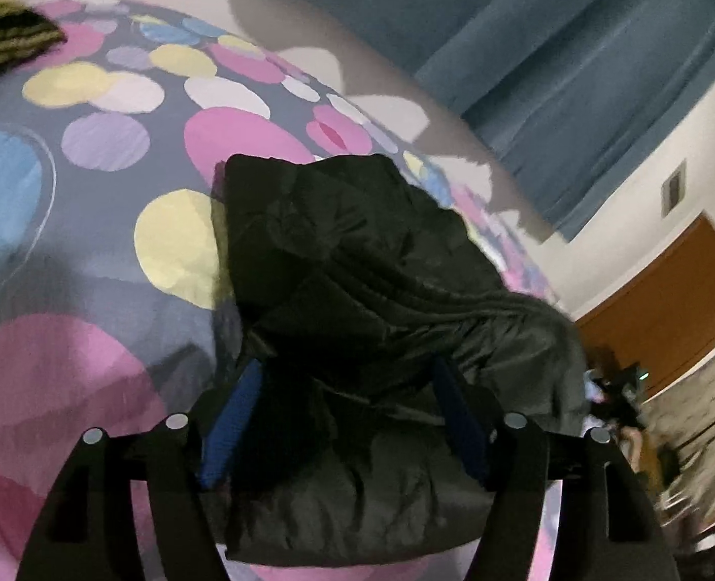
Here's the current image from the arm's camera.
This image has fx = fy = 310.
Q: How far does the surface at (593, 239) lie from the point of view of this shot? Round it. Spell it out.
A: One hundred thirty-nine centimetres
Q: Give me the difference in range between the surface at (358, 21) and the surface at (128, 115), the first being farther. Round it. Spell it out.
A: Twenty-seven centimetres
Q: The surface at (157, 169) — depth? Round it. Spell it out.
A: Eighteen centimetres
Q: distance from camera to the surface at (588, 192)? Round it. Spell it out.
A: Ninety-four centimetres
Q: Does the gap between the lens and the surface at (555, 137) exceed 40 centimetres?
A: Yes
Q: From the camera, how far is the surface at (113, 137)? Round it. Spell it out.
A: Sixteen centimetres
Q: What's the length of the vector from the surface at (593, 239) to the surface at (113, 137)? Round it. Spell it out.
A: One hundred ninety-seven centimetres
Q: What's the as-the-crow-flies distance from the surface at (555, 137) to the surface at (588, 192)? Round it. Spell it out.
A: Thirty-four centimetres
